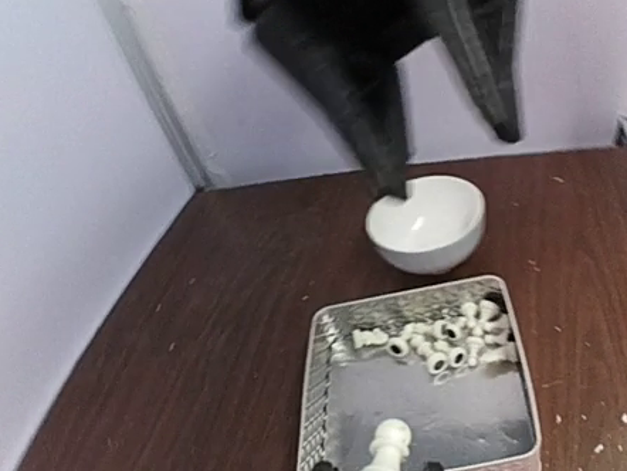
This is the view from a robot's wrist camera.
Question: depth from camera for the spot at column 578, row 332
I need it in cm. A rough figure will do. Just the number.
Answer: 37

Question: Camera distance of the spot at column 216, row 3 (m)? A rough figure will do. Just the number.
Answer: 0.66

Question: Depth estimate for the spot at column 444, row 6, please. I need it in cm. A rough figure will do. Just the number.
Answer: 11

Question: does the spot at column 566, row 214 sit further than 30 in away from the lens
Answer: No

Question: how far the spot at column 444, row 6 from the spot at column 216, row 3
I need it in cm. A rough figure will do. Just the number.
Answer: 65

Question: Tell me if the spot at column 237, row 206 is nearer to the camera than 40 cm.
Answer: No

